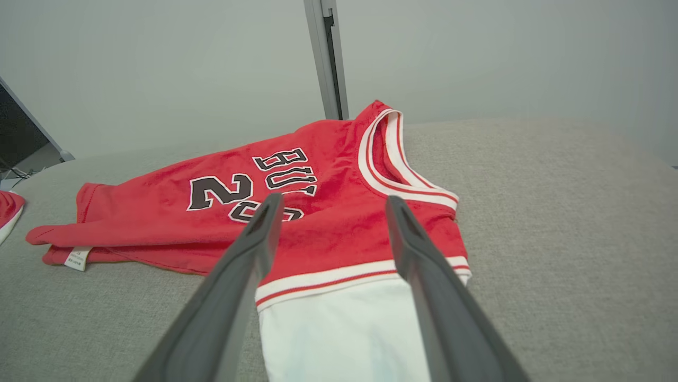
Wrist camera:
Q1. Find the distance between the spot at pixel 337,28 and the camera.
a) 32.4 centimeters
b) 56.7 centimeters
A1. b

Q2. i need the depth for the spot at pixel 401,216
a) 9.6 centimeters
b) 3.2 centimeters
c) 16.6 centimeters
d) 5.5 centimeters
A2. a

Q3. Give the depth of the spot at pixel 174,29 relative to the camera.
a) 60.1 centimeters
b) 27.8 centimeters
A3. a

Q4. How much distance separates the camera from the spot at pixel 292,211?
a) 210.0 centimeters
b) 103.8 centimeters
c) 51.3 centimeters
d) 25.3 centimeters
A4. d

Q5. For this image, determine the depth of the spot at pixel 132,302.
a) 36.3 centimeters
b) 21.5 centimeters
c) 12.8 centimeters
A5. b

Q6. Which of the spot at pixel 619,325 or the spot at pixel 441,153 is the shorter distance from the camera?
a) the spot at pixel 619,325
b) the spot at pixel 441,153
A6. a

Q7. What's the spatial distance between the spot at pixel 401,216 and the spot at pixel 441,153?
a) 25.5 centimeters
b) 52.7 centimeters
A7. a

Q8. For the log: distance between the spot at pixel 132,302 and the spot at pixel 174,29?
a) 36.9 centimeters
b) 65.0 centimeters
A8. b

